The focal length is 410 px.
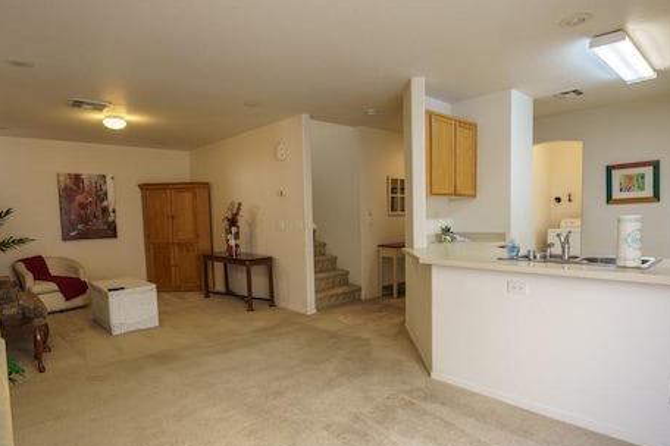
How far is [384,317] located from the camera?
4857 millimetres

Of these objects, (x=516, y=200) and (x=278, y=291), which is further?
(x=278, y=291)

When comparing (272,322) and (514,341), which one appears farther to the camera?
(272,322)

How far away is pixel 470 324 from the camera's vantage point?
2.87 meters

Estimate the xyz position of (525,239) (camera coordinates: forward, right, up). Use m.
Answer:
(4.45, 2.05, -0.19)

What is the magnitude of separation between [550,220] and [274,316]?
5181mm

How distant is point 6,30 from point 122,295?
2775 millimetres

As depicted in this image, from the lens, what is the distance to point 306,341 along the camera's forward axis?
4.00 meters

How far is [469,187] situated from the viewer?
4.32 meters

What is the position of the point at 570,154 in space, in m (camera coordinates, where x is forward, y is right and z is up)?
(7.00, 3.95, 1.13)

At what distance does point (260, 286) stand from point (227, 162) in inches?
81.3

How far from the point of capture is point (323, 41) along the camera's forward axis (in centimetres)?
283

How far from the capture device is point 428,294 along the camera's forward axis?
3.27m

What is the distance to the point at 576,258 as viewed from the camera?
268cm

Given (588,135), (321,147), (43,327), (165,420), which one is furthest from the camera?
(321,147)

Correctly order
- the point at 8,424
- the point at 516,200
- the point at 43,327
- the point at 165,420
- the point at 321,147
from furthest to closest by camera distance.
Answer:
the point at 321,147 → the point at 516,200 → the point at 43,327 → the point at 165,420 → the point at 8,424

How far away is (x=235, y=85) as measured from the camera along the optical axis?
12.3 feet

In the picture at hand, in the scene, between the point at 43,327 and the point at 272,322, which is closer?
the point at 43,327

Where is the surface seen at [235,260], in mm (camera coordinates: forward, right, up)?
(5481, -1349, -514)

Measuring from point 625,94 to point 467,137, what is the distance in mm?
1770

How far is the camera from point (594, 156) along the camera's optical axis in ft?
16.5

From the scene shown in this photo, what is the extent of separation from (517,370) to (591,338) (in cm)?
50

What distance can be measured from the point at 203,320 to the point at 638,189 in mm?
5272
